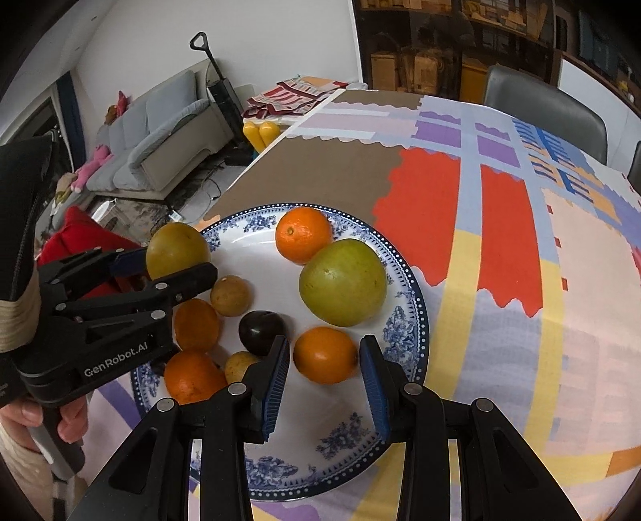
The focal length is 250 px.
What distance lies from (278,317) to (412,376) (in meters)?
0.08

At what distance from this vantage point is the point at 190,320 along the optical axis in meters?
0.14

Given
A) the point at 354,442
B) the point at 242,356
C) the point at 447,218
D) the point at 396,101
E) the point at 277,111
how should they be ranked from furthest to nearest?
the point at 277,111 > the point at 396,101 > the point at 447,218 > the point at 242,356 > the point at 354,442

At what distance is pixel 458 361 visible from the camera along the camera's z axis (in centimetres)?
12.9

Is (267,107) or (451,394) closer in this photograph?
(451,394)

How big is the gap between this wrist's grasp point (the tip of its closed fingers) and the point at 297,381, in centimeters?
3.0

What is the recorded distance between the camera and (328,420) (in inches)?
4.63

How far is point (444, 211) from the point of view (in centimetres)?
19.2

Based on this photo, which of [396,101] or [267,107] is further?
[267,107]

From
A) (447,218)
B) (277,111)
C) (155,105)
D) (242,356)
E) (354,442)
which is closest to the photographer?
(354,442)

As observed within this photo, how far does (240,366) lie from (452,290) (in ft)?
0.47

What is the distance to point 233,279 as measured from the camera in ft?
0.52

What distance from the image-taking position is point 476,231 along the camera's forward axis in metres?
0.18

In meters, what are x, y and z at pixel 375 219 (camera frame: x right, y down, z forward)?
(0.042, -0.047, 0.199)

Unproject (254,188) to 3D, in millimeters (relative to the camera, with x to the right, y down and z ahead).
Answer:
(-76, -95, 247)

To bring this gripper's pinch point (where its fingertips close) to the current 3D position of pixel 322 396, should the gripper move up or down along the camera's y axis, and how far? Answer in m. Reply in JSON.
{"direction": "down", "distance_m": 0.030}

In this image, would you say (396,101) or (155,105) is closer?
(396,101)

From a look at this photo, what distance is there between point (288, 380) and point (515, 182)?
297 mm

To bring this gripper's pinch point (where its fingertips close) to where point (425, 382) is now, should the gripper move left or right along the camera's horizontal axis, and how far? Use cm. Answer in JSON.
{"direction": "right", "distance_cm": 5.8}

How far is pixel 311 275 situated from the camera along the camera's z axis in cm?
12.6

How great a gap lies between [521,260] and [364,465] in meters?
0.19

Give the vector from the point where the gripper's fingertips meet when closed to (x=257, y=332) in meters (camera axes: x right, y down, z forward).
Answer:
(-0.038, -0.006, 0.003)

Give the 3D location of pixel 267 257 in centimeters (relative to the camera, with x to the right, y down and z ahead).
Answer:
(-4.4, -1.5, 18.8)

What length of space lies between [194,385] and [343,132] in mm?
326

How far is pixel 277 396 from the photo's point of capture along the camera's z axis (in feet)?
0.28

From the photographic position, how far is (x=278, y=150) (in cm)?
29.0

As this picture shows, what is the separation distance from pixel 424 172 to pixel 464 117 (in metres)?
0.22
